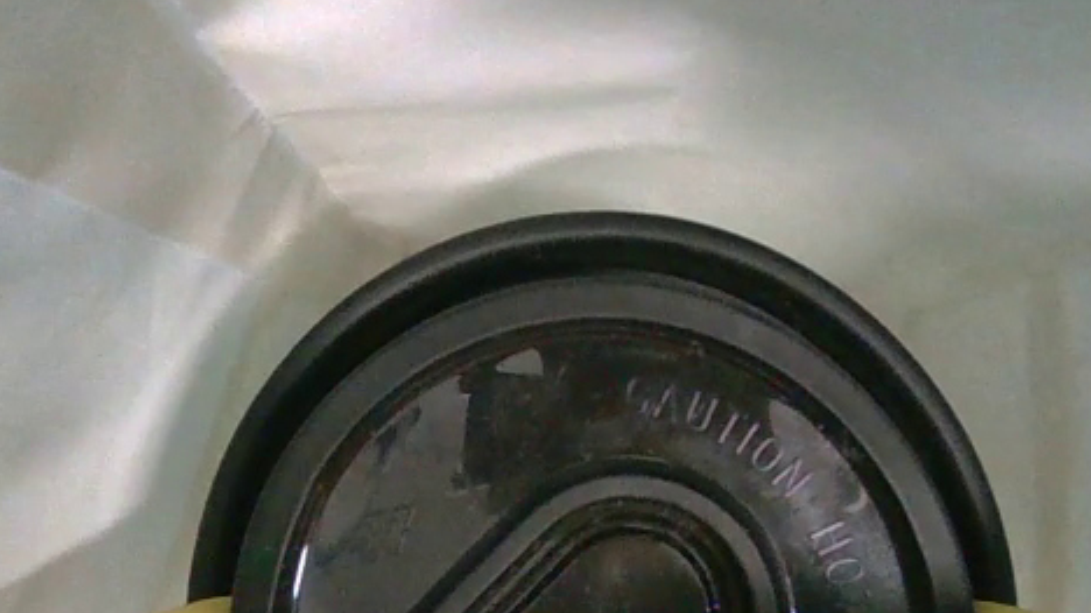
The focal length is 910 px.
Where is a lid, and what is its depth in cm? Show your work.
Pixel: (607, 565)
Opposite edges: (199, 550), (1005, 550)
Apparent span = 1005 - 199 = 806 px
True span: about 8.4 cm
Depth = focal length * true span / apparent span = 910 * 8.4 / 806 = 9.5 cm
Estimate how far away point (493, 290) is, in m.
0.094
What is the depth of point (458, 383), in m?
0.088
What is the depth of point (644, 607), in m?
0.088
